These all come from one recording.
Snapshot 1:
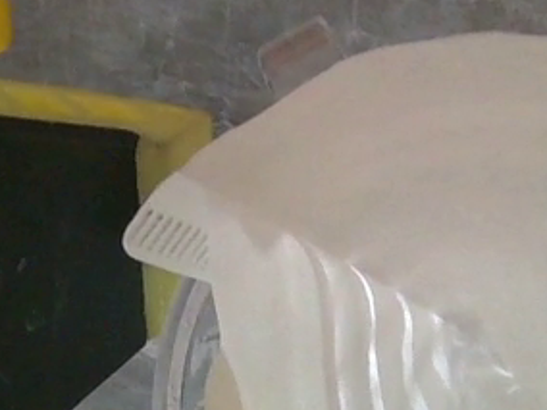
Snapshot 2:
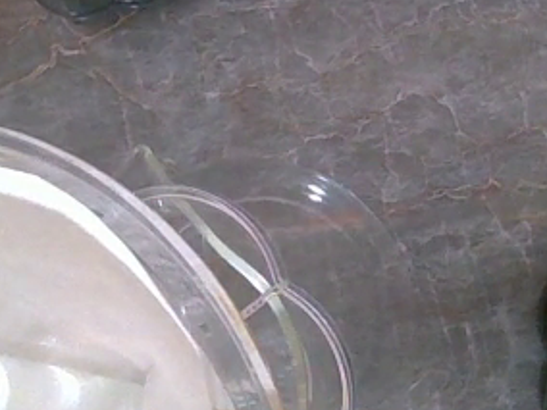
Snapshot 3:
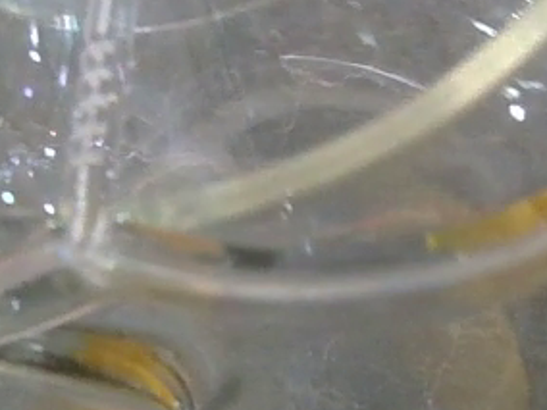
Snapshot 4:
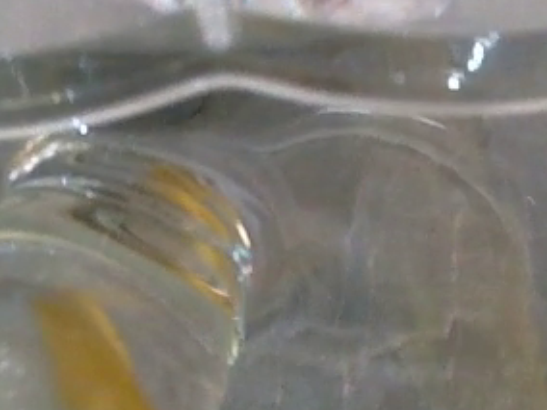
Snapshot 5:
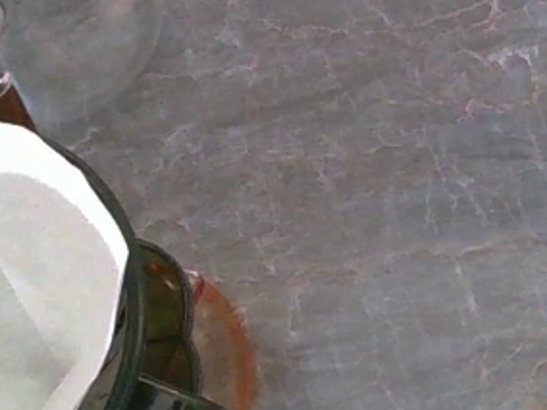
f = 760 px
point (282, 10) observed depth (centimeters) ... 38.6
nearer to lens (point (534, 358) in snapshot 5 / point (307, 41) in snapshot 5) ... point (534, 358) in snapshot 5
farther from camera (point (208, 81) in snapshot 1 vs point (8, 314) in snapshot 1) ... point (208, 81) in snapshot 1
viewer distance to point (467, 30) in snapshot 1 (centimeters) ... 28.7
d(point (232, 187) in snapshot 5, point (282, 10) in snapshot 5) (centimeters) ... 9.9
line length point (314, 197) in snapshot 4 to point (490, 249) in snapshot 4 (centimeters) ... 3.7
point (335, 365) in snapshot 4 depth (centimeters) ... 14.0
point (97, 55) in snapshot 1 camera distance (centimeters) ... 31.2
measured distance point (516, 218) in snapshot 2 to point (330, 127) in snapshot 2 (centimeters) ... 7.3
